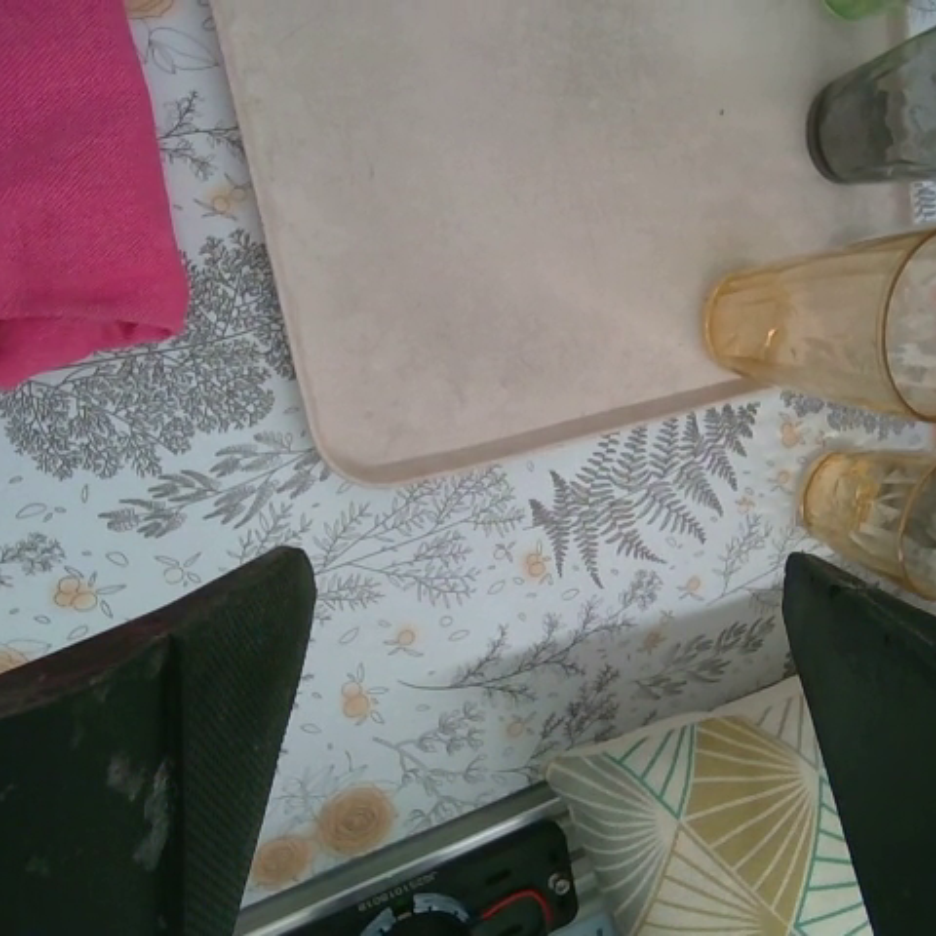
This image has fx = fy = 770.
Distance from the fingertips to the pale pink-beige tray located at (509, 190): 27.4 cm.
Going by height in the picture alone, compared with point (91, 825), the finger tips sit higher.
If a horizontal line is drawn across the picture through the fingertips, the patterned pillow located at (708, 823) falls below it.
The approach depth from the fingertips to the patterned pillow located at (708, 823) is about 2.5 cm.
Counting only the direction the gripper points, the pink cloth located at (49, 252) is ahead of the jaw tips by 15.3 cm.
